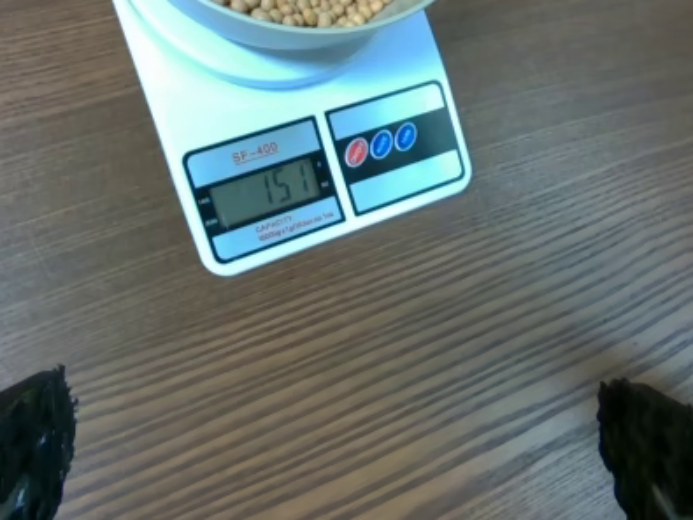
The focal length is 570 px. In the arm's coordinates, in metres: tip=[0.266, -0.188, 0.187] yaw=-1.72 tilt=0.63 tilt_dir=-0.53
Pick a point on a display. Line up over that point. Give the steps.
Display: pixel (271, 192)
Going straight down, the gripper lands at: (244, 318)
Error right in the picture ≈ 0.010 m
Error up in the picture ≈ 0.062 m
Picture right, in the arm's axes = (cos(yaw), sin(yaw)) = (cos(-1.72), sin(-1.72)) = (-0.149, -0.989)
Picture up, in the arm's axes = (-sin(yaw), cos(yaw)) = (0.989, -0.149)
Move = error right × picture right + error up × picture up = 0.010 × (-0.149, -0.989) + 0.062 × (0.989, -0.149) = (0.060, -0.019) m
Goal = tip + move = (0.266, -0.188) + (0.060, -0.019) = (0.326, -0.207) m
Distance to move = √(0.060² + (-0.019)²) = 0.063 m
Lined up to begin with (within 0.02 m)? 0.063 ≥ 0.02, so no
